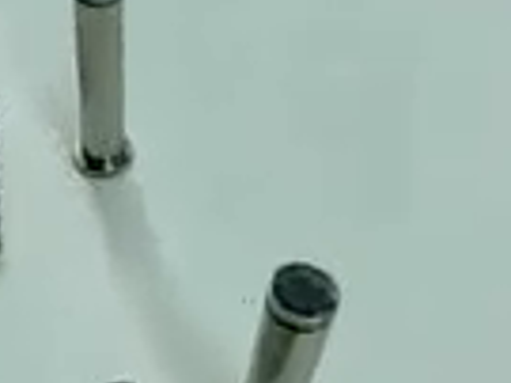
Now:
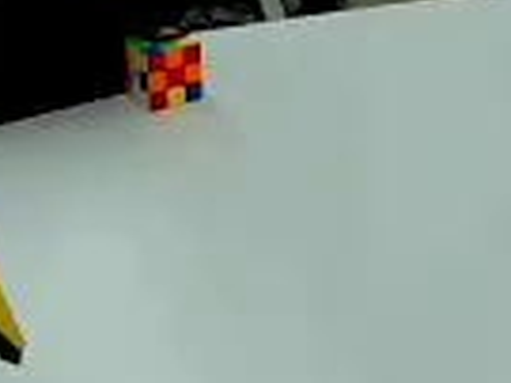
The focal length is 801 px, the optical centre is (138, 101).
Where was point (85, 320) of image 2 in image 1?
out of view
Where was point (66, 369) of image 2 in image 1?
out of view
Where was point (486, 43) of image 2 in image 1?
out of view
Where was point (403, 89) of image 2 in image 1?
out of view
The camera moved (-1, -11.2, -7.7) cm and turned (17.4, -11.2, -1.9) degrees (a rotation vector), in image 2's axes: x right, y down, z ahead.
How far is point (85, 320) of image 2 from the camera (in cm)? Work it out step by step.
Same point in image 1: out of view, so can't triangulate
Depth: about 45.7 cm
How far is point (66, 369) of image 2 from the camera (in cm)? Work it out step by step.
Same point in image 1: out of view, so can't triangulate
Depth: about 41.8 cm
